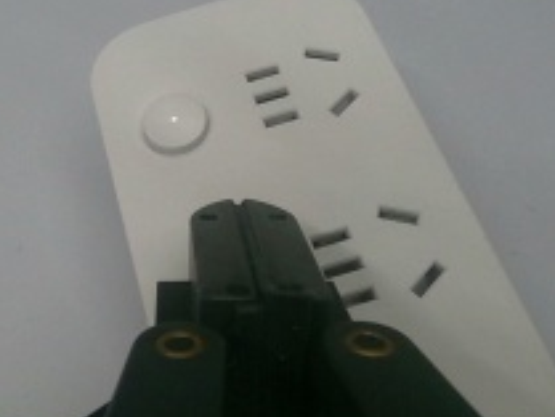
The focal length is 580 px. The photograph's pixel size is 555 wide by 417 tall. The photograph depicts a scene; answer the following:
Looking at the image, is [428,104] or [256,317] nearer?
[256,317]

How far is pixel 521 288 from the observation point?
0.148 meters

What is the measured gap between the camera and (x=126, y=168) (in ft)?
0.394

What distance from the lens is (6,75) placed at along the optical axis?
0.167 metres

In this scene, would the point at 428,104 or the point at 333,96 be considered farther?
the point at 428,104

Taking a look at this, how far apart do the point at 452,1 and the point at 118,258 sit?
4.95 inches

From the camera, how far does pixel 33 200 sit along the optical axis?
0.150m

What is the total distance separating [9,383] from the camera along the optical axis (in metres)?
0.130

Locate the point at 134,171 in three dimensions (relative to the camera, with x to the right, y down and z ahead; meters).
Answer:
(-0.031, -0.008, 0.120)

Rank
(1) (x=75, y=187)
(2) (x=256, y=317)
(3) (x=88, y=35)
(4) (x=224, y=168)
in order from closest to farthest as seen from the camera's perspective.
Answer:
(2) (x=256, y=317)
(4) (x=224, y=168)
(1) (x=75, y=187)
(3) (x=88, y=35)

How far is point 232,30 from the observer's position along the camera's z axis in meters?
0.137

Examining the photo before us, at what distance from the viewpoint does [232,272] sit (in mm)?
77

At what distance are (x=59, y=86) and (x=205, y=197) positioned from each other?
0.257 feet

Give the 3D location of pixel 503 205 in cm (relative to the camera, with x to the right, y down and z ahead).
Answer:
(5.5, -0.1, 15.6)

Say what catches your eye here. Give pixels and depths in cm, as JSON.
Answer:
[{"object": "round button", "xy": [173, 120], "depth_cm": 12.4}, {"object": "strip", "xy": [250, 150], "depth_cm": 12.3}]

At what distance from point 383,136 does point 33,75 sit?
108mm

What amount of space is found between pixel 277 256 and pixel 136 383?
0.028m

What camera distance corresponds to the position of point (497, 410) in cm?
10.4
